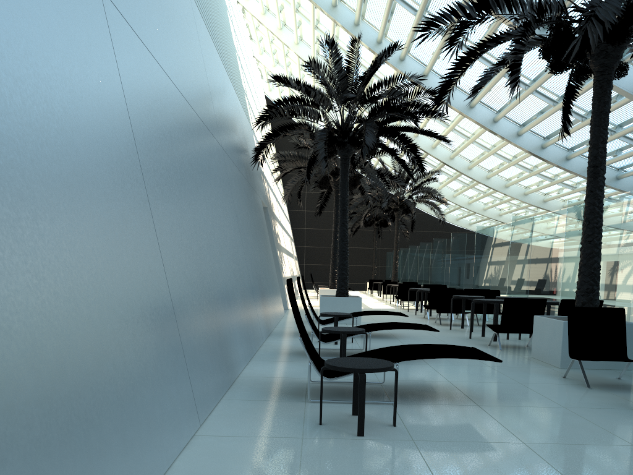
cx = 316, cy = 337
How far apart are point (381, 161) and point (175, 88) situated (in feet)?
70.3

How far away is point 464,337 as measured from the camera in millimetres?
10773

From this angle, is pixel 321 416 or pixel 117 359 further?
pixel 321 416

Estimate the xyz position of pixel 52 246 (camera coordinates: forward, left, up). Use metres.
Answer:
(2.38, 1.16, 0.40)

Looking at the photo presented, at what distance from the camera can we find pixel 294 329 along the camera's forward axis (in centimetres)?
1151

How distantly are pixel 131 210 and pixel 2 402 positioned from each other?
206 centimetres

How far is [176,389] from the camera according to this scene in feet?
12.4

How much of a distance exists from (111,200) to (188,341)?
1.41m

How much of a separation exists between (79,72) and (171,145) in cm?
204

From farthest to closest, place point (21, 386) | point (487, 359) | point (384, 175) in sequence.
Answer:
point (384, 175) → point (487, 359) → point (21, 386)

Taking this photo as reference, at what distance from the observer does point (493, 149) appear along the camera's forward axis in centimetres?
2115

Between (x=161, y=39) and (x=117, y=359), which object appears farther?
(x=161, y=39)

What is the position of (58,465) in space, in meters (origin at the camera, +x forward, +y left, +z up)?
(2.08, 0.99, -0.49)

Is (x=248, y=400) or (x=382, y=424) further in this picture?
(x=248, y=400)

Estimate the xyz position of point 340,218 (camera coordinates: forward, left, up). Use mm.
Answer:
(13242, -600, 2943)

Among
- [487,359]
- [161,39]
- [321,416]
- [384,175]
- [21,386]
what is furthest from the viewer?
[384,175]

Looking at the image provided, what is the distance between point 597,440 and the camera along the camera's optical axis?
162 inches

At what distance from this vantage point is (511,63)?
6696 millimetres

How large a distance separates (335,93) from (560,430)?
10.5 m

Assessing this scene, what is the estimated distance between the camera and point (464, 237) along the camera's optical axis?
18298 mm

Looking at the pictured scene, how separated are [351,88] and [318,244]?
25.3 metres

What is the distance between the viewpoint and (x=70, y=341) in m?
2.37

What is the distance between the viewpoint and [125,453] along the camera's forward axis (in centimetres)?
272
